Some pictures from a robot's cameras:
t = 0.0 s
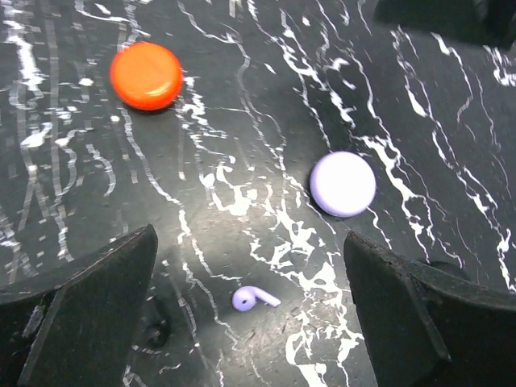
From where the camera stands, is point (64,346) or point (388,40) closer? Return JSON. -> {"result": "point (64,346)"}
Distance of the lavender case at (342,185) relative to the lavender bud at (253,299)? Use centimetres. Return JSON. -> {"result_cm": 10.2}
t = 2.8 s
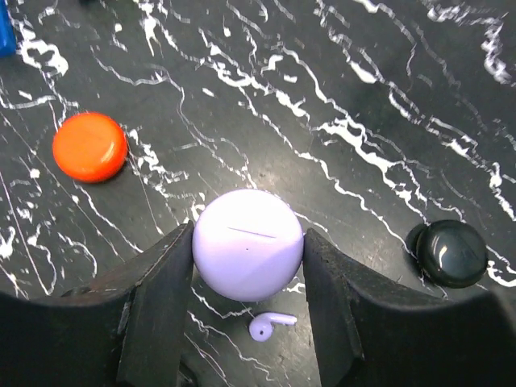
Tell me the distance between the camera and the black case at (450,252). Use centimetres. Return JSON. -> {"result_cm": 21.9}
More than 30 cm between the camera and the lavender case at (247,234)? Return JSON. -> {"result": false}
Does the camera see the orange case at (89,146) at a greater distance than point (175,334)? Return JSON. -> {"result": true}
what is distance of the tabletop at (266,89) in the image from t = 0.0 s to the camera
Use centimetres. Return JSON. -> {"result_cm": 25.6}
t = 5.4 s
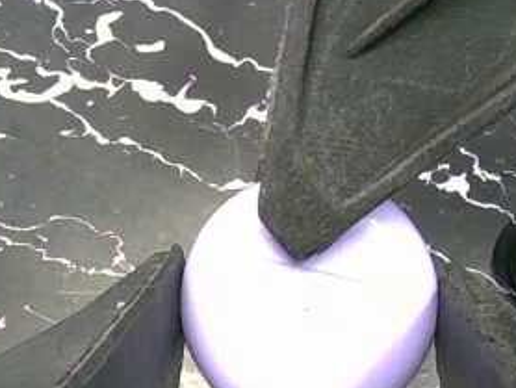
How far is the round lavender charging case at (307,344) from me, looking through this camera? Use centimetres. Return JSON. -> {"result_cm": 13.0}
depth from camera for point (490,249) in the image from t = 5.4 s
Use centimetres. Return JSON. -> {"result_cm": 26.4}
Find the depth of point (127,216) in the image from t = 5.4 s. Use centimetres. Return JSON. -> {"result_cm": 26.9}
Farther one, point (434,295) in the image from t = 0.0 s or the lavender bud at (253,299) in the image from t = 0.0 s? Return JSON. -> {"result": "lavender bud at (253,299) in the image from t = 0.0 s"}
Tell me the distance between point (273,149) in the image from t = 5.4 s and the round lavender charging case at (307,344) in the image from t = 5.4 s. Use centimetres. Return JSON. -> {"result_cm": 3.6}
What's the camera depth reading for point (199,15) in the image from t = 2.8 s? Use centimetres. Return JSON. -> {"result_cm": 26.9}
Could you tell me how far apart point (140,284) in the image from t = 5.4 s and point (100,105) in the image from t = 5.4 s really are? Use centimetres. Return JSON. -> {"result_cm": 16.8}
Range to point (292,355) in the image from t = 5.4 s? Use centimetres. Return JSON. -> {"result_cm": 13.0}
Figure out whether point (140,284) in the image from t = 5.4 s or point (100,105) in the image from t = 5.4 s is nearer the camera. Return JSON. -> {"result": "point (140,284) in the image from t = 5.4 s"}
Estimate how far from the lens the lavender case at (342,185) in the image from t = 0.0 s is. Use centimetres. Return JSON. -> {"result_cm": 22.9}
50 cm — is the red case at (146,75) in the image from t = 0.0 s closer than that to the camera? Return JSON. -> {"result": true}
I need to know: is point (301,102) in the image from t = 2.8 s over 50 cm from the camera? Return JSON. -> {"result": false}
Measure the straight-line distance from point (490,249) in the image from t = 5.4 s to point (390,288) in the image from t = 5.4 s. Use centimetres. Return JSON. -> {"result_cm": 14.8}
